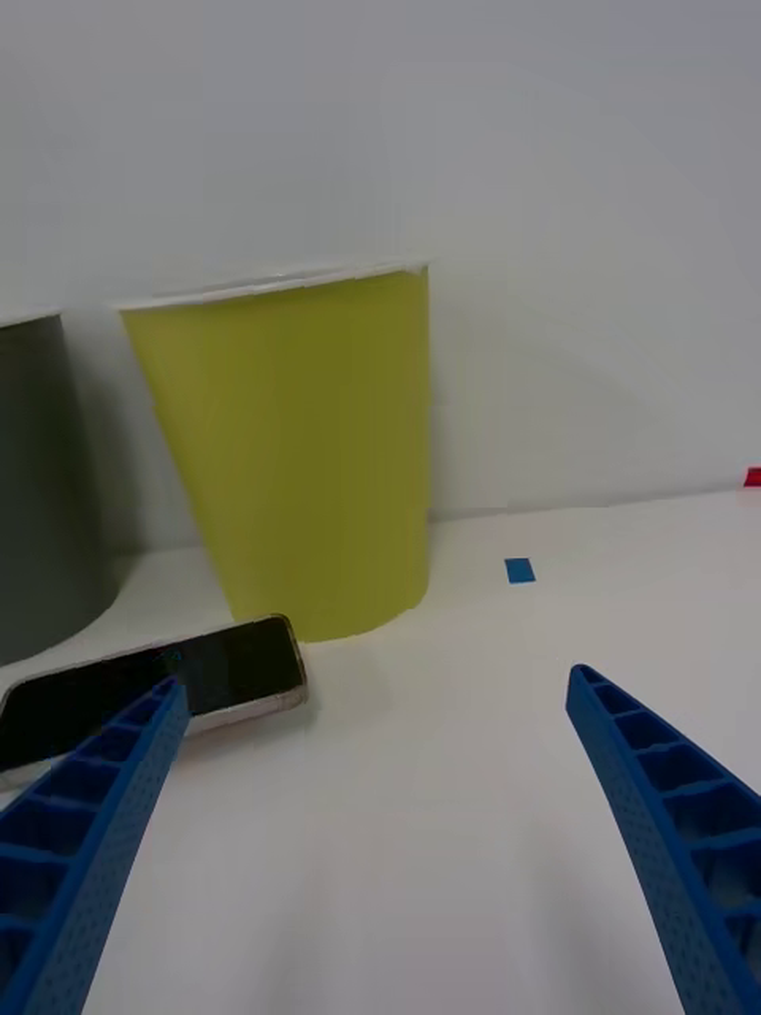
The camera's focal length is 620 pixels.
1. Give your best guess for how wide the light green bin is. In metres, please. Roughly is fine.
0.17
